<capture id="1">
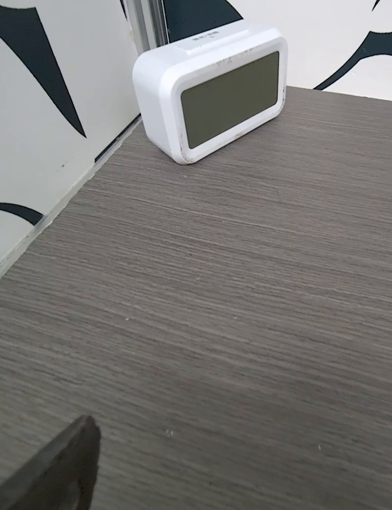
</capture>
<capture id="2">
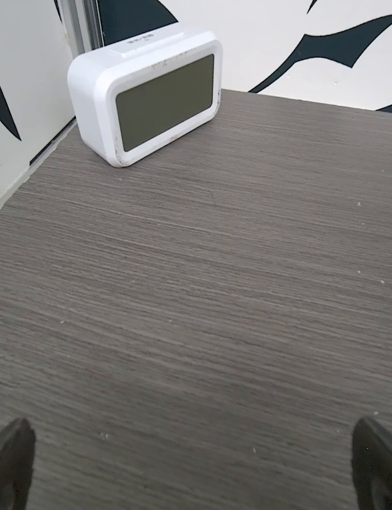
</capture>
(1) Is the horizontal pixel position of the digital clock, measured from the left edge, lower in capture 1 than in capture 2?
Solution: no
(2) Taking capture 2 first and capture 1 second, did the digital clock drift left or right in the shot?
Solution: right
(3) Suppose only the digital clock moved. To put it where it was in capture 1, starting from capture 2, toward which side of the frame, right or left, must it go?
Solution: right
